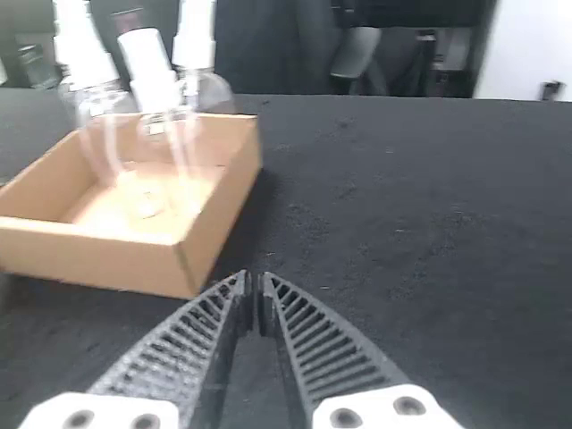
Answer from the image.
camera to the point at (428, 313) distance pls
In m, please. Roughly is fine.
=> 0.23 metres.
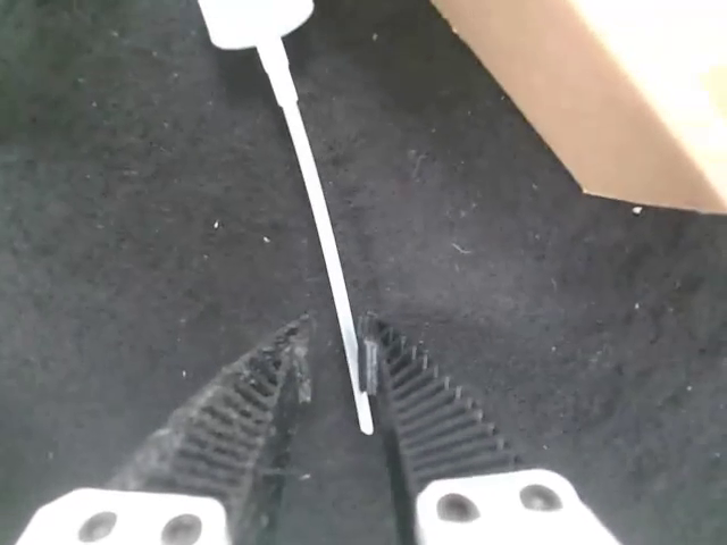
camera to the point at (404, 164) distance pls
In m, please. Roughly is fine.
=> 0.14 metres.
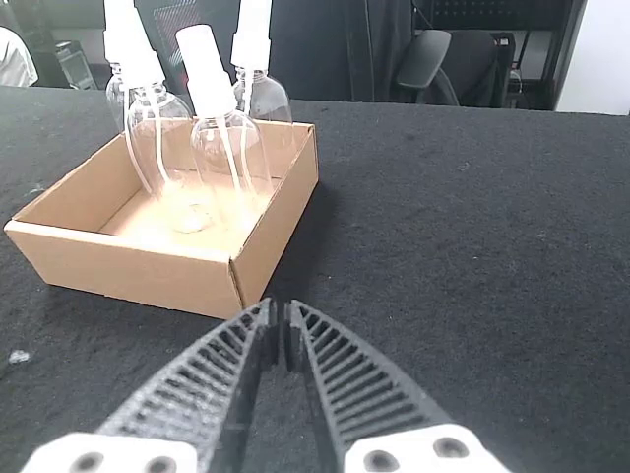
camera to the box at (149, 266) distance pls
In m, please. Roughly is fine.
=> 0.25 metres.
